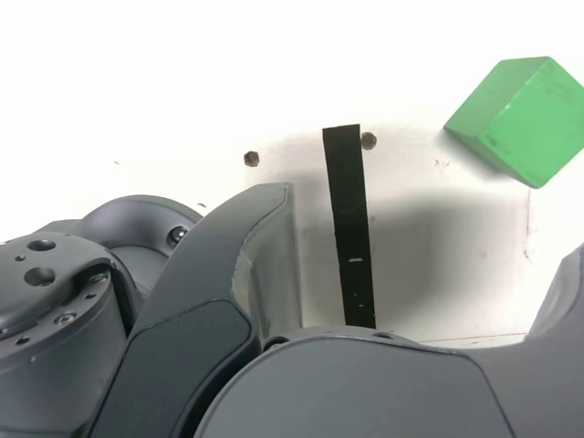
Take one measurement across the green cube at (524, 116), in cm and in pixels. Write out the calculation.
Actual span ≈ 5.4 cm
Opposite edges: (482, 80), (572, 157)
Apparent span = √((572 − 482)² + (157 − 80)²) = 118 px
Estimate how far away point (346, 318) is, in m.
0.236
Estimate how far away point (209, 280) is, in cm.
7.9
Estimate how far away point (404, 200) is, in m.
0.204
